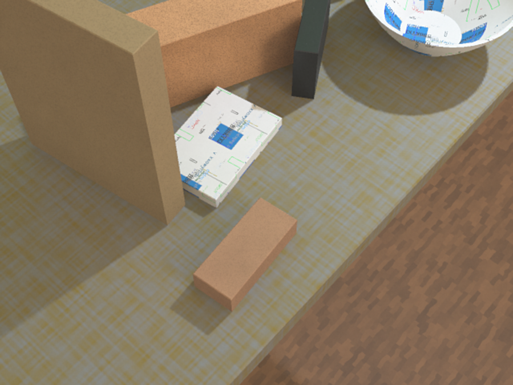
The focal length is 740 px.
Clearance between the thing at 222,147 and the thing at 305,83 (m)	0.04 meters
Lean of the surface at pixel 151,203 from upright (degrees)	0 deg
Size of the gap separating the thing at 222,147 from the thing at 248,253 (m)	0.04 meters
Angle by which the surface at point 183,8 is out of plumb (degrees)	90 deg
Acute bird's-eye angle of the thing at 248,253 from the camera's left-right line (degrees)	54 deg
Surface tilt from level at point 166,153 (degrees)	90 deg
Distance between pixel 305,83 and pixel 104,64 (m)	0.29 meters
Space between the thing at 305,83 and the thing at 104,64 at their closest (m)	0.18 meters
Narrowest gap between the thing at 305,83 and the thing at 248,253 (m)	0.15 meters
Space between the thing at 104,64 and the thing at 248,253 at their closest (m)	0.06 meters
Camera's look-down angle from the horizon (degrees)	57 deg
